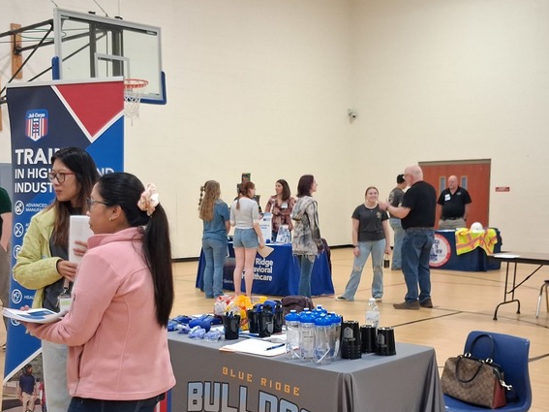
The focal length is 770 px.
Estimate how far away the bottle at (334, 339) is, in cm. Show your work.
Edge pixels: (336, 313), (334, 359)
True size ≈ 20.5 cm
Size in pixels = √((336 - 334)² + (359 - 313)²) = 46 px
Distance = focal length × true size / size in pixels = 770 × 20.5 / 46 = 343.2 cm
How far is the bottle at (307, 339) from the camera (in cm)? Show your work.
Edge pixels: (307, 311), (307, 361)
True size ≈ 22.3 cm
Size in pixels = 361 - 311 = 50 px
Distance = focal length × true size / size in pixels = 770 × 22.3 / 50 = 343.4 cm
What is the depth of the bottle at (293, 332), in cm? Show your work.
Edge pixels: (292, 311), (293, 358)
True size ≈ 20.6 cm
Size in pixels = √((293 - 292)² + (358 - 311)²) = 47 px
Distance = focal length × true size / size in pixels = 770 × 20.6 / 47 = 337.5 cm
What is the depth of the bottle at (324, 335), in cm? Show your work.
Edge pixels: (326, 313), (324, 363)
True size ≈ 21.7 cm
Size in pixels = √((326 - 324)² + (363 - 313)²) = 50 px
Distance = focal length × true size / size in pixels = 770 × 21.7 / 50 = 334.2 cm
